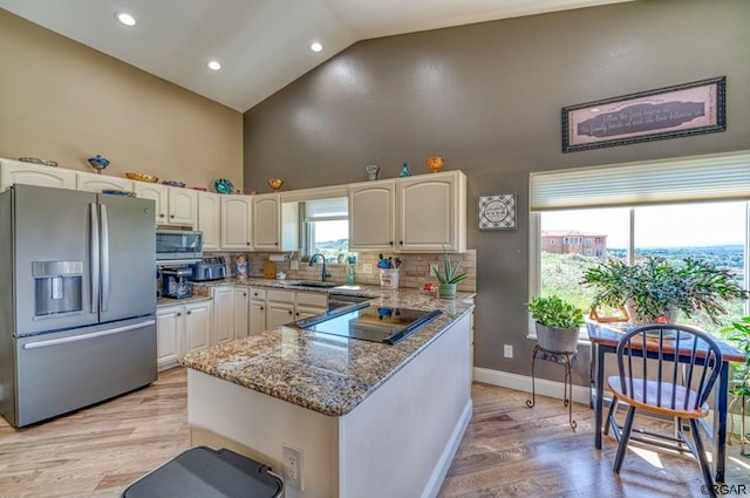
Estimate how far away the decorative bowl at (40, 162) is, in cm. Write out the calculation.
Edge pixels: (18, 158), (58, 164)
Real size ≈ 35.4 cm
Apparent size = √((58 - 18)² + (164 - 158)²) = 40 px
Focal length ≈ 310 px
Distance = focal length × real size / apparent size = 310 × 35.4 / 40 = 274.4 cm
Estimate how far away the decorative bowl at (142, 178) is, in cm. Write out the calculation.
Edge pixels: (125, 174), (158, 180)
Real size ≈ 37.4 cm
Apparent size = √((158 - 125)² + (180 - 174)²) = 34 px
Distance = focal length × real size / apparent size = 310 × 37.4 / 34 = 341.0 cm
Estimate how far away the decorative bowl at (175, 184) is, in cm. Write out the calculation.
Edge pixels: (161, 181), (186, 185)
Real size ≈ 29.9 cm
Apparent size = √((186 - 161)² + (185 - 181)²) = 25 px
Distance = focal length × real size / apparent size = 310 × 29.9 / 25 = 370.8 cm
